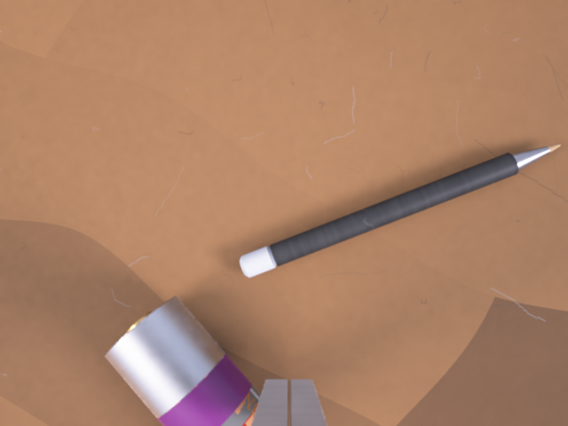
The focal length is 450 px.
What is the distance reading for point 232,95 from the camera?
14.7 cm

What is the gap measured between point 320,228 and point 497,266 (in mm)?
58

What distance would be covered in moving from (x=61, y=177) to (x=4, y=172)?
20 mm

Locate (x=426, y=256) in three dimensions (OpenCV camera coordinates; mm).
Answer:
(46, 14, 143)

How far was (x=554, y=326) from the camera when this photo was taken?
141mm

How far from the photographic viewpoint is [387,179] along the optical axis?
5.68 inches

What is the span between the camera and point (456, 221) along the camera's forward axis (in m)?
0.143

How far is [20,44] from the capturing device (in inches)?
5.93

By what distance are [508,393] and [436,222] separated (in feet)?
0.193

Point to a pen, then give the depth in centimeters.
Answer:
(390, 210), 13.7 centimeters

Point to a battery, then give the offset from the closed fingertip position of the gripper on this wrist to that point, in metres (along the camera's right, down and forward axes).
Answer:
(183, 371), offset (-0.029, -0.009, -0.006)

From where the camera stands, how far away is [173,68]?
0.486 ft

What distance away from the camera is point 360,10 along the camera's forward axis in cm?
14.6

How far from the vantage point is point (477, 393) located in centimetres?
14.2

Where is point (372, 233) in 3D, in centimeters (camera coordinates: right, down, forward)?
(2.9, 0.7, 14.4)

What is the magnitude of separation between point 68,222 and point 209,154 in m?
0.052
